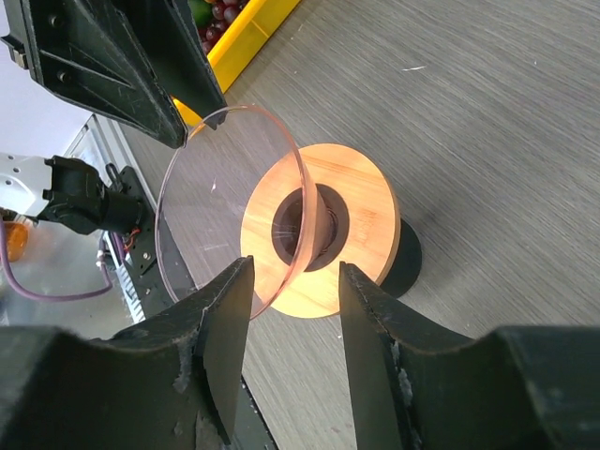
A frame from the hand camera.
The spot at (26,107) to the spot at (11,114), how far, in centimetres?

around 2.9 cm

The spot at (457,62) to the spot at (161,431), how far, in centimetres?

around 40.8 cm

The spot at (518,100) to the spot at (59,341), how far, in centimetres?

around 38.8 cm

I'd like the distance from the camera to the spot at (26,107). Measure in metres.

around 0.681 m

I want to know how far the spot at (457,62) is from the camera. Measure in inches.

around 14.5 in

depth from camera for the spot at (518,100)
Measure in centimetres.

around 33.0 cm

